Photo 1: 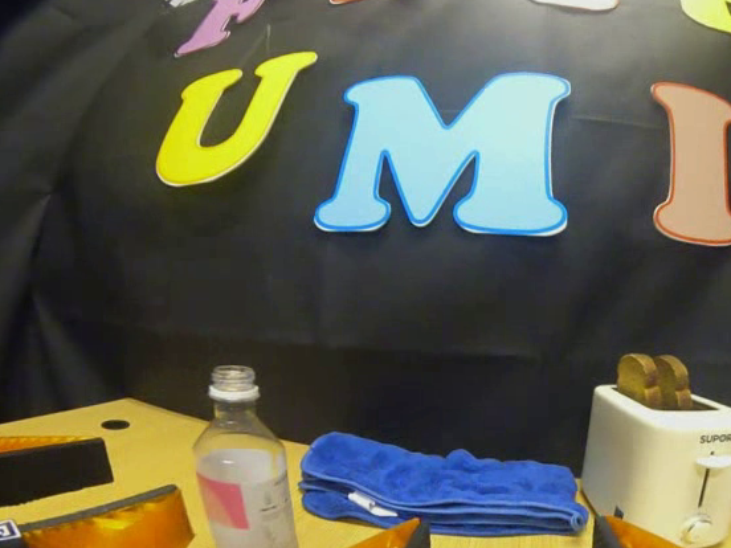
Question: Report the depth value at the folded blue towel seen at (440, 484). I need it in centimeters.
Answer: 40.9

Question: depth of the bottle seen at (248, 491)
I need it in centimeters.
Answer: 20.9

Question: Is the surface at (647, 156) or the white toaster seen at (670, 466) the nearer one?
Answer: white toaster seen at (670, 466)

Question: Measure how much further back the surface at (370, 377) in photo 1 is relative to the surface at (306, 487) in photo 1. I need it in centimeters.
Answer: 14.5

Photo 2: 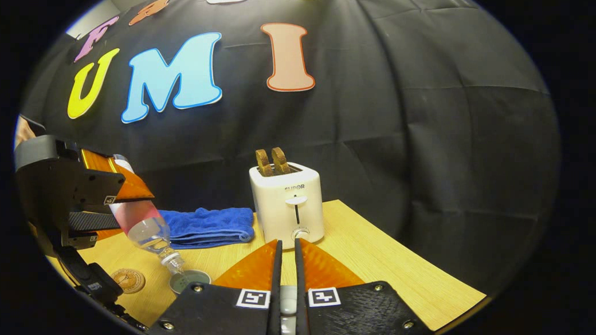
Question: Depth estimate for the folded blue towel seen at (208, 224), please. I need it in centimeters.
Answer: 38.8

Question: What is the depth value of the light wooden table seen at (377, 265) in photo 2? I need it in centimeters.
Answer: 24.0

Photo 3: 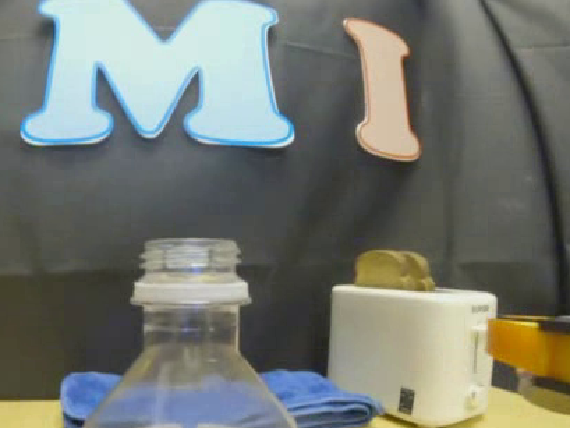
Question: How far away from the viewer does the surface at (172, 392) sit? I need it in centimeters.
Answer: 10.1

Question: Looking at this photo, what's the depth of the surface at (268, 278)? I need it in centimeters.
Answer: 59.4

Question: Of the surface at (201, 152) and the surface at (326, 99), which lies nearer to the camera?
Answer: surface at (201, 152)

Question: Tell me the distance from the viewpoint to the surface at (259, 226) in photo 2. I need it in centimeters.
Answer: 41.9

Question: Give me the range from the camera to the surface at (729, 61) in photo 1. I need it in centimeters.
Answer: 49.3

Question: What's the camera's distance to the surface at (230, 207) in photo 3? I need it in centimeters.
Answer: 59.1

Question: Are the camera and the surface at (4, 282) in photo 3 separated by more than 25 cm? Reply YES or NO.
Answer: YES

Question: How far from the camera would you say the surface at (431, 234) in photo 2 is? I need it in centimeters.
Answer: 39.6

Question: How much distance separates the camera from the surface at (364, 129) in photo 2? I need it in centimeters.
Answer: 54.9

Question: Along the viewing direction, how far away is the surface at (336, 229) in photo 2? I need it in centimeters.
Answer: 39.6

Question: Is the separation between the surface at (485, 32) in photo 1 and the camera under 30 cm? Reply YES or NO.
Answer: NO

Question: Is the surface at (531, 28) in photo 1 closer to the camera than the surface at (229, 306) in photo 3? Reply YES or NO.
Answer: NO

